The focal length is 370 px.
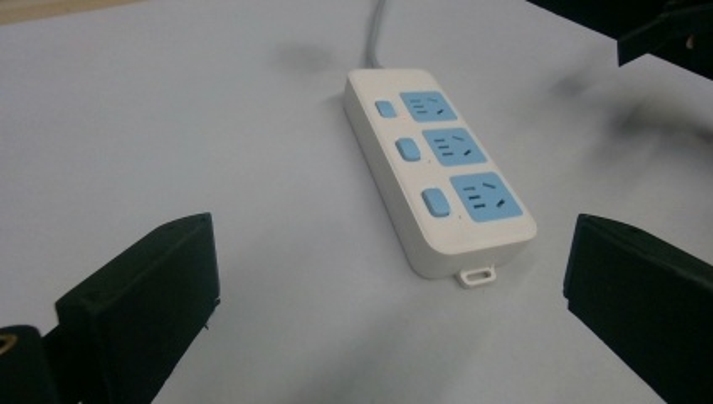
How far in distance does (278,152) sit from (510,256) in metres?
0.158

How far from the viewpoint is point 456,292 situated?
0.645 ft

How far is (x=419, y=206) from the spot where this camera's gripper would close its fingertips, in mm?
86

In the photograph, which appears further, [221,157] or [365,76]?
[365,76]

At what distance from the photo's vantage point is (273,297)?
0.178m

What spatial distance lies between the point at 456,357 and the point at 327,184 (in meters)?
0.123

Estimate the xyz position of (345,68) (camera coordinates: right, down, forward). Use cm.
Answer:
(-0.8, -11.9, 32.6)

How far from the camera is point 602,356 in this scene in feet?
0.608

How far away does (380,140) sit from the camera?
0.226 metres

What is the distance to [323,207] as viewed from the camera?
21.9 cm

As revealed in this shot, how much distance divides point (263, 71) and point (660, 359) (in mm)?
304

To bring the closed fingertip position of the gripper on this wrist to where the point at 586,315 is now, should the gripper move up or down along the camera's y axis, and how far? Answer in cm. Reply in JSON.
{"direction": "down", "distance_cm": 1.9}

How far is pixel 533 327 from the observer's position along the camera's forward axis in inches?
7.48

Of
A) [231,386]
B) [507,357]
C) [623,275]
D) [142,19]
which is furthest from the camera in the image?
[142,19]

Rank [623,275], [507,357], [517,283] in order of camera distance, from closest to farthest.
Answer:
[623,275] → [507,357] → [517,283]

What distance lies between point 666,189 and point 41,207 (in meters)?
0.424

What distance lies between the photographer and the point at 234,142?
0.243 metres

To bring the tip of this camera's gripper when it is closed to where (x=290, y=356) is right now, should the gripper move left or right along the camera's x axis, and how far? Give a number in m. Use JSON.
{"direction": "left", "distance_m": 0.040}

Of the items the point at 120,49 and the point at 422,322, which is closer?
the point at 422,322

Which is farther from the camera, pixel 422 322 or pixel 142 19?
pixel 142 19

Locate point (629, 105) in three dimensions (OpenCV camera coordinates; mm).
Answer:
(281, -98, 369)

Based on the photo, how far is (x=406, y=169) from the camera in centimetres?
21.2

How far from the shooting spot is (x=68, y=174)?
206 millimetres

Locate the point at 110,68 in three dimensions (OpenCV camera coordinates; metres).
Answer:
(-0.185, -0.101, 0.273)

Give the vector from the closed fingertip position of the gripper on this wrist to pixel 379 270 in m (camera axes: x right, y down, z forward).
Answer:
(0.003, 0.031, 0.085)

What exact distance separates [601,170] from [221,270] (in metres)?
0.290

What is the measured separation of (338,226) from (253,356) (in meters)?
0.083
